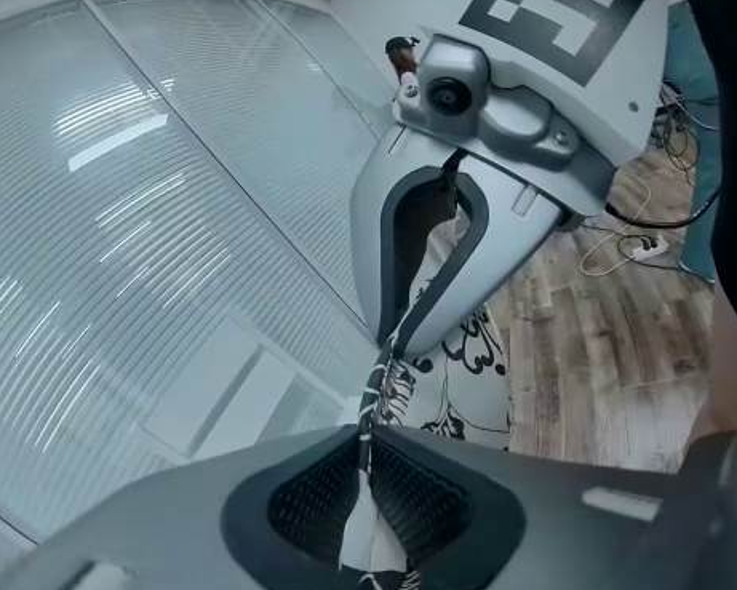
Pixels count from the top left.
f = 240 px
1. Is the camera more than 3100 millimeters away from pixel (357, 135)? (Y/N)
N
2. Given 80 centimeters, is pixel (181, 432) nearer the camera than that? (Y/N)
Y
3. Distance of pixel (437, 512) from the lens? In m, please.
~0.063 meters
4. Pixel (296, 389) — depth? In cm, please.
~70.6 centimeters
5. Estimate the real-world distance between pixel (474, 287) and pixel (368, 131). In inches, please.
~63.5 inches
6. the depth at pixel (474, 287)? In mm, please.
~107 millimeters
